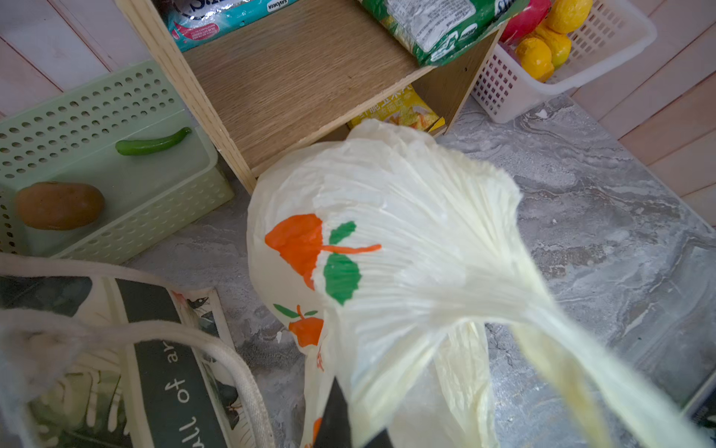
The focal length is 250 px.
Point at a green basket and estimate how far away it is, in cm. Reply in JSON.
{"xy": [116, 162], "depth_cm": 38.7}
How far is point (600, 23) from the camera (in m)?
0.416
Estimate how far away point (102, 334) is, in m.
0.161
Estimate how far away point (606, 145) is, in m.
0.428
